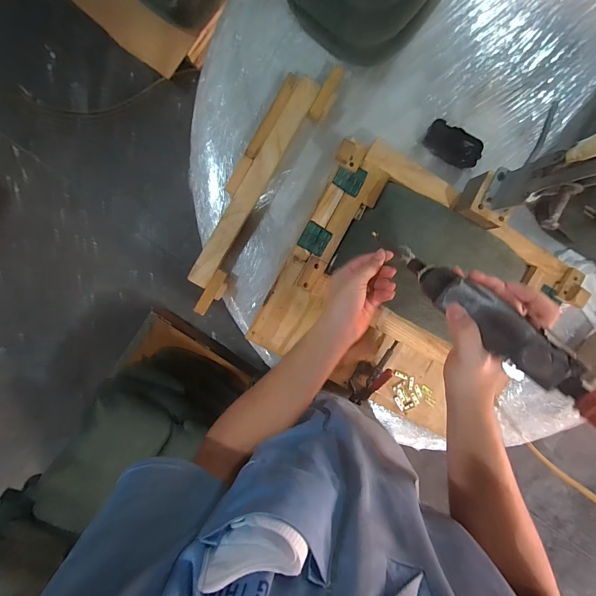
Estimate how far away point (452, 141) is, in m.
0.571
